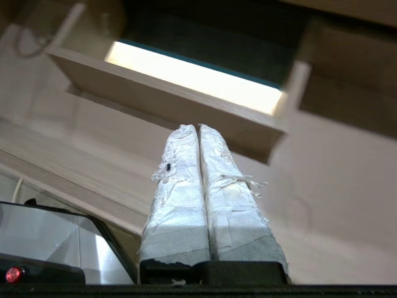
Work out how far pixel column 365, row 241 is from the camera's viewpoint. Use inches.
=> About 19.1 in from the camera.
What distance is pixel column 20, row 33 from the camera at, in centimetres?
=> It's about 60.3 cm away.
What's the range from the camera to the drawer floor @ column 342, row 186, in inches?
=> It's about 20.3 in away.
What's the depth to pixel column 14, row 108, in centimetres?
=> 53.6 cm from the camera.
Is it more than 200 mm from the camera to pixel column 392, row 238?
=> yes
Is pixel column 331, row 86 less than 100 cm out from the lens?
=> yes
